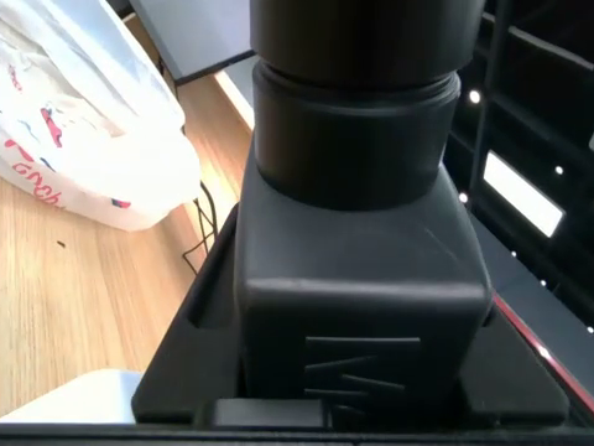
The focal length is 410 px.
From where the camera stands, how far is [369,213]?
0.070 m

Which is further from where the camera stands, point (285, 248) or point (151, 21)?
point (151, 21)

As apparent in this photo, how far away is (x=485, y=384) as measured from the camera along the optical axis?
0.069 m

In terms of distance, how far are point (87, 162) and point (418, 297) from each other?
0.219 m

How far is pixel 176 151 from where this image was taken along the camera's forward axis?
1.255ft

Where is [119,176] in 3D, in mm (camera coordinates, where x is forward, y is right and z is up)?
(256, -112, 29)

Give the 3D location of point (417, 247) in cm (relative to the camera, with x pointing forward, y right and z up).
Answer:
(6.6, 2.0, -0.4)

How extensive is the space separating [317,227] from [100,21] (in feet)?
1.463

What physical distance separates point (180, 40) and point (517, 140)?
353.7 cm

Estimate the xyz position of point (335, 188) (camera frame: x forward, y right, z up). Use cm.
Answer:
(6.8, 0.7, 0.6)

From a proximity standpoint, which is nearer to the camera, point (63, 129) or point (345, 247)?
point (345, 247)

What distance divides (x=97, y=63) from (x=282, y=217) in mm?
442

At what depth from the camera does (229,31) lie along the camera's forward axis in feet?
2.262

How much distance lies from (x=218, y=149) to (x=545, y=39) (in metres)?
3.204

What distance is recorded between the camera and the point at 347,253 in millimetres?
64

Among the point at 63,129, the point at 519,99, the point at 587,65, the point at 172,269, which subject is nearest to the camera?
the point at 63,129

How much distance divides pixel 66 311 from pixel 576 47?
3.482 m

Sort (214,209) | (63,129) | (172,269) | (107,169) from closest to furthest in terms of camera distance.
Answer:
(107,169), (63,129), (172,269), (214,209)

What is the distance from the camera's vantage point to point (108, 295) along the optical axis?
0.269 meters

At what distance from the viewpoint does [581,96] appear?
9.234ft

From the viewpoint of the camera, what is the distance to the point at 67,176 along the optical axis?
221 mm

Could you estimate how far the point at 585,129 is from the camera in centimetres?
287.3

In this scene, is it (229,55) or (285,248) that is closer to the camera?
(285,248)
